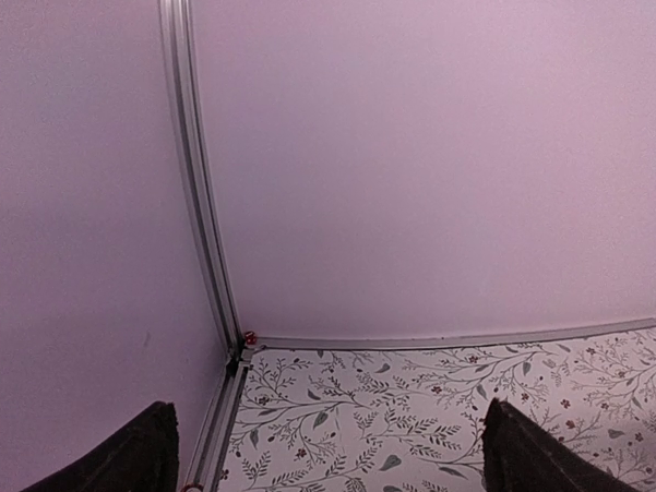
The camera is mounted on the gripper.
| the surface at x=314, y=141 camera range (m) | 0.473 |
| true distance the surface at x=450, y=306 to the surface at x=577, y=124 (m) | 0.352 |
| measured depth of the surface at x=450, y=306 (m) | 0.591 |
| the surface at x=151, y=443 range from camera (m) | 0.078 |
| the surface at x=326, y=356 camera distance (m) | 0.592 |
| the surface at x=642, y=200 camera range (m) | 0.471 |
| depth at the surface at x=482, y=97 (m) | 0.428 |
